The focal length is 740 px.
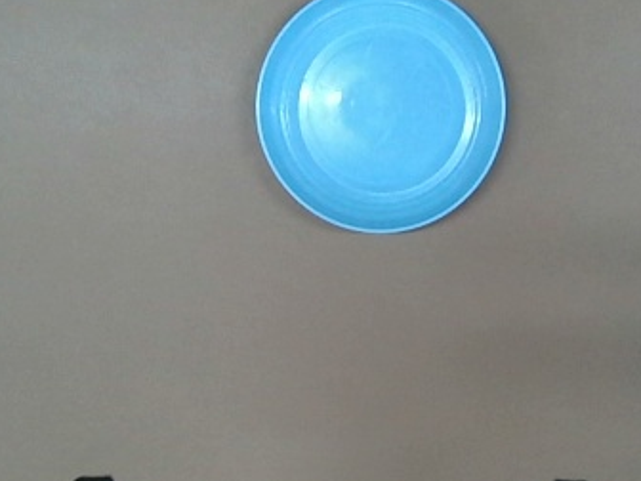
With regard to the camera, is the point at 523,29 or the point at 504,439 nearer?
the point at 523,29

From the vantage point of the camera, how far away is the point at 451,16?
0.576 metres

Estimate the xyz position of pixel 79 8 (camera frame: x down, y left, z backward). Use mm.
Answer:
(-190, 197, -623)

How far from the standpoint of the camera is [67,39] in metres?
0.628

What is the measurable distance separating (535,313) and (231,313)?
0.261 meters

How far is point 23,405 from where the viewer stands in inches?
26.58

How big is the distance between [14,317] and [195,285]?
6.41 inches

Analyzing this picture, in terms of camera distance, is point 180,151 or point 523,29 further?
point 180,151

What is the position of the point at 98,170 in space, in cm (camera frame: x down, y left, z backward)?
(-5.9, 18.6, -64.1)

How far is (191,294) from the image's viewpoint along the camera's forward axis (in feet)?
2.126

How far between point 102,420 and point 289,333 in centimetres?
18.6

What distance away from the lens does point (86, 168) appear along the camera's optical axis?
64.1 centimetres

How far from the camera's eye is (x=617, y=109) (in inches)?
23.43

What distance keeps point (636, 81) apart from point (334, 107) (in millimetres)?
250

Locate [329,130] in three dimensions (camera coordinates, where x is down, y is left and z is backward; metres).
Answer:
(-0.090, -0.008, -0.612)

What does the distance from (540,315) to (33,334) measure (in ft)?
1.449

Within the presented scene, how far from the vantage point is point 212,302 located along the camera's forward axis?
25.48 inches

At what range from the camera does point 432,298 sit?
24.80 inches

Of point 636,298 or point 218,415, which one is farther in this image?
point 218,415

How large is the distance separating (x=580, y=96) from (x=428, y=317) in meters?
0.225

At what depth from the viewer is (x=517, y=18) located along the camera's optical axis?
23.33 inches
